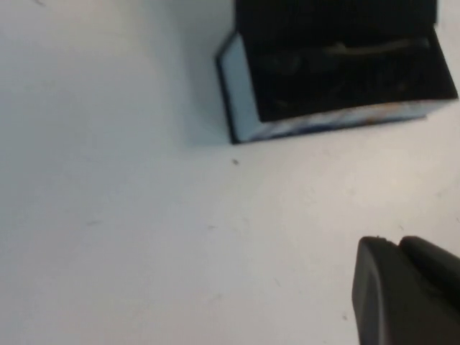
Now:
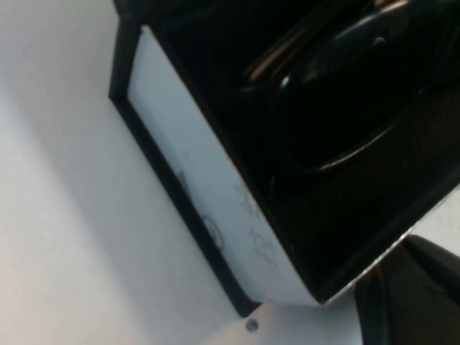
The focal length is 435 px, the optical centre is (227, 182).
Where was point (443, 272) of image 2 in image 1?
on the gripper
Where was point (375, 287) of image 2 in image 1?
on the gripper
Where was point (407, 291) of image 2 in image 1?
on the gripper
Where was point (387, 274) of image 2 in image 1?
on the gripper
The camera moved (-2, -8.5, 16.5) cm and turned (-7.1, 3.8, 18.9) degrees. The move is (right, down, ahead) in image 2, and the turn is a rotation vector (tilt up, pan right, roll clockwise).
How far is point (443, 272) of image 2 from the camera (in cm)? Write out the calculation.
Match in image 1: it moves with the camera, so can't triangulate
Depth by eye ~ 9.1 cm
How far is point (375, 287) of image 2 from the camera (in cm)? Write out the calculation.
Match in image 1: it moves with the camera, so can't triangulate
Depth by eye ~ 9.7 cm
